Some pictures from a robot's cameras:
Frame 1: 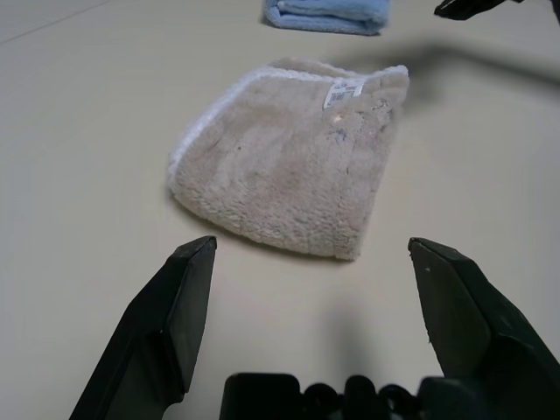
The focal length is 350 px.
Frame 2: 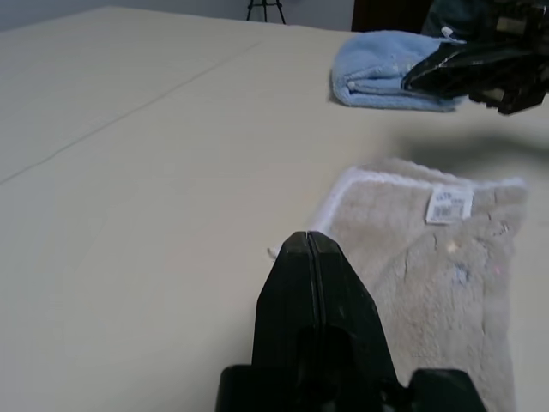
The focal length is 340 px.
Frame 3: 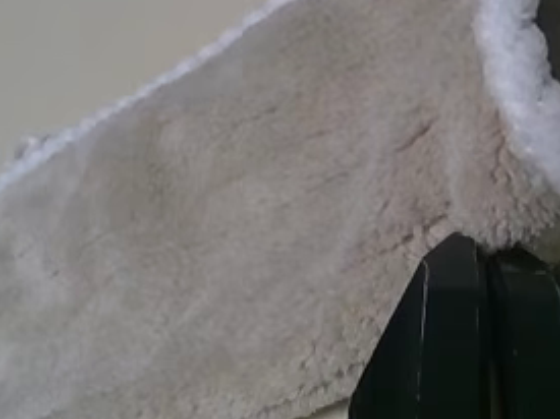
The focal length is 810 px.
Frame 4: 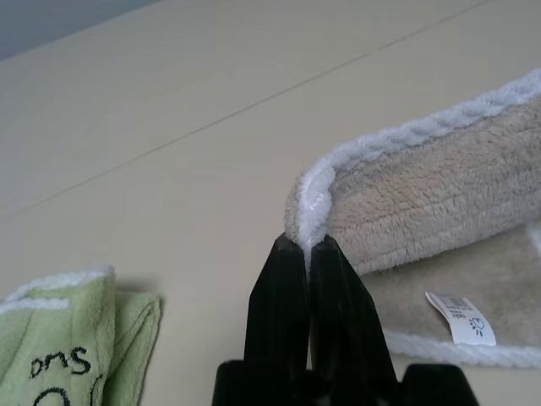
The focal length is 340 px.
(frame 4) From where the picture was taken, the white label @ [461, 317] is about 178 millimeters away.
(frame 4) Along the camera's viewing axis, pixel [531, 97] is 130 millimeters out.
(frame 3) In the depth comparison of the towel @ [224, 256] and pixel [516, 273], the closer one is pixel [516, 273].
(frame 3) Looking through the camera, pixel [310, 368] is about 154 millimeters away.
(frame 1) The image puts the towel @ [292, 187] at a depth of 193 millimeters.
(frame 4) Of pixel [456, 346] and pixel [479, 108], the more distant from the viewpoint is pixel [456, 346].
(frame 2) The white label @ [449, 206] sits 270 millimeters from the camera.
